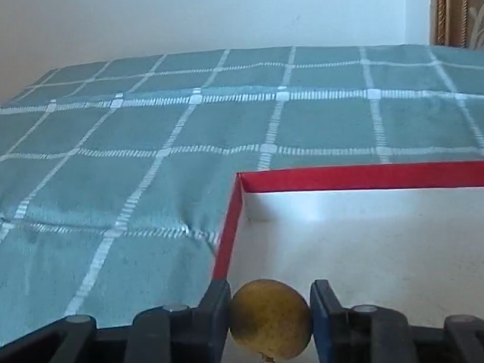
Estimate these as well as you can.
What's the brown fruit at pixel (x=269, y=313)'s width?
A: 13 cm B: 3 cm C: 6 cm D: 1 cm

B

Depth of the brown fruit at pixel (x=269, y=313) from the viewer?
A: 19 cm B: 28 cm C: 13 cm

C

